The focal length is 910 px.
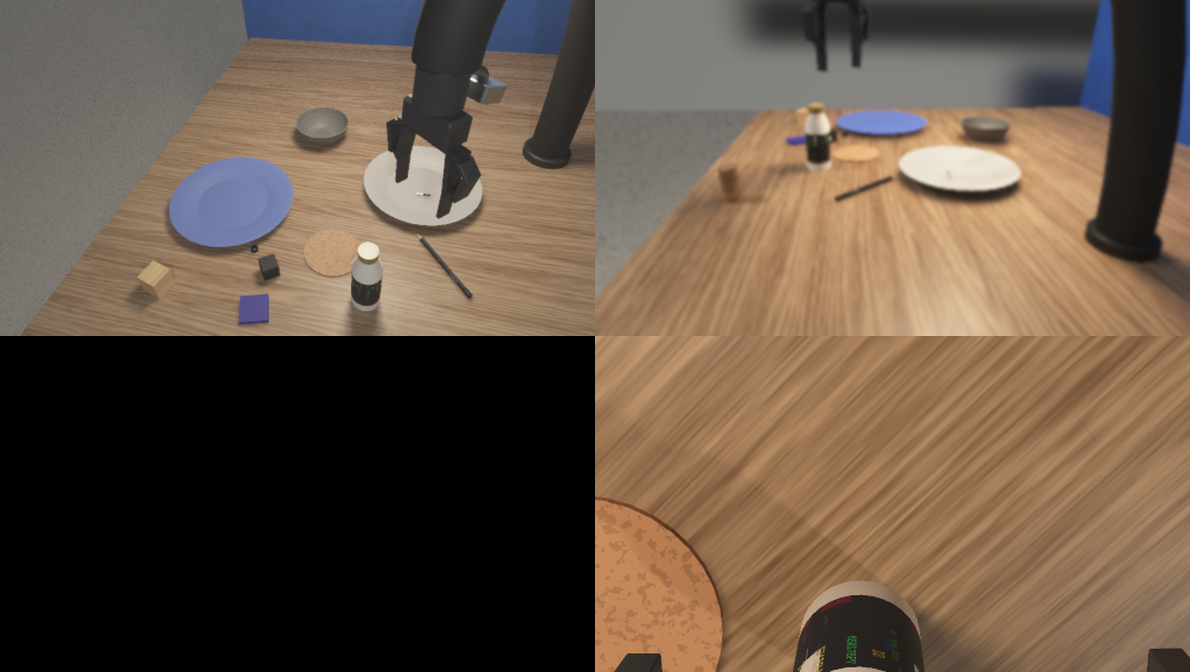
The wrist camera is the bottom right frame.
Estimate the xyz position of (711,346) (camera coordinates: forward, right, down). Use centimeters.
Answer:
(32.2, -6.4, -5.5)

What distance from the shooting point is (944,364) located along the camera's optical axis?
326 millimetres

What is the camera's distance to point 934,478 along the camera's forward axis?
0.337 meters

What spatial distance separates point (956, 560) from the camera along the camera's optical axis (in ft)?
1.135

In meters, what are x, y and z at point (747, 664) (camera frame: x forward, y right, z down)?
(0.356, -0.057, 0.063)

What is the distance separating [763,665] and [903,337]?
0.453 feet

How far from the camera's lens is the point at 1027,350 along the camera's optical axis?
0.325 meters

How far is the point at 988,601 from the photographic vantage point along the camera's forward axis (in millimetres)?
351

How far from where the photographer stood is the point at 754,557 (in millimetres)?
344

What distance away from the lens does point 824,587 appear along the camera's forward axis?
1.141 ft

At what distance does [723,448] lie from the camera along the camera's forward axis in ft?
1.089

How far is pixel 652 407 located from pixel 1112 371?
0.165 m

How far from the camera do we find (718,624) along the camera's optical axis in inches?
13.64

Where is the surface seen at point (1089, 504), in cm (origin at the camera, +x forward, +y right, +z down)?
(34.1, 7.4, 0.0)
